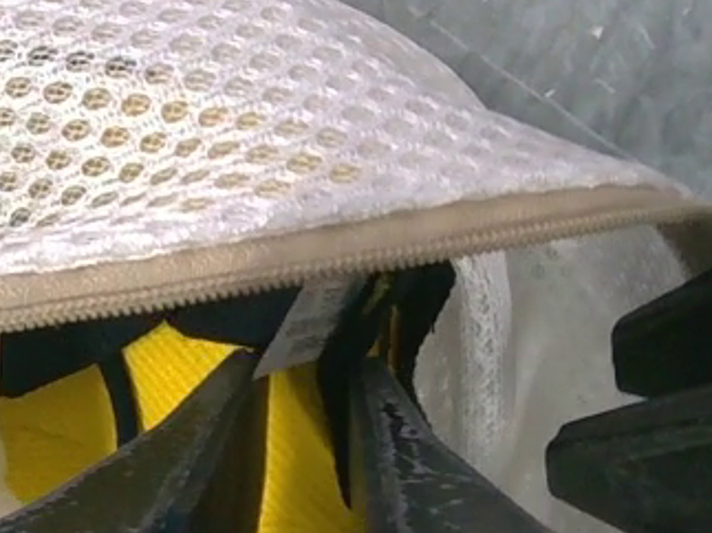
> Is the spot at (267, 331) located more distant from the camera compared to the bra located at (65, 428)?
Nope.
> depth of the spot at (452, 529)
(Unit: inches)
About 3.1in.
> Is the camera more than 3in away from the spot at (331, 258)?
Yep.
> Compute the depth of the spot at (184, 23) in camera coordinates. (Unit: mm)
About 121mm.
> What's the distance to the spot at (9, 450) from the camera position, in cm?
About 16.3cm.
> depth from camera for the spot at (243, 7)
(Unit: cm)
About 12.4cm.
